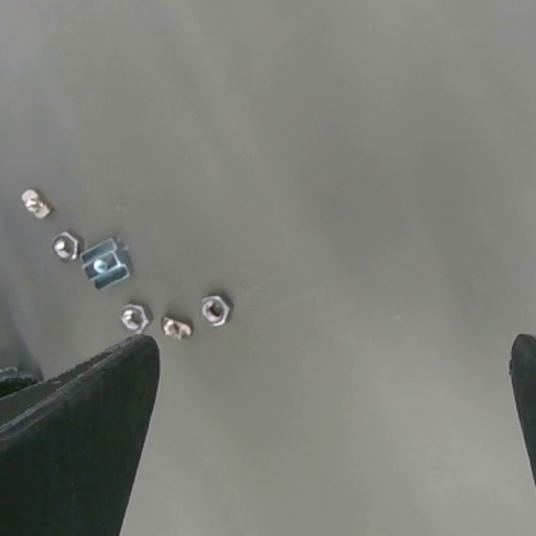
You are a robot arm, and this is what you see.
To get the hex nut @ (69, 245) centred in the shot as soon as possible, should the camera turn left or right? Return JSON. Answer: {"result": "left"}
If the arm picks up the hex nut @ (69, 245) and sets it down on the small nut @ (217, 307), is its sideways motion in the image rightward? Return JSON. Answer: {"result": "yes"}
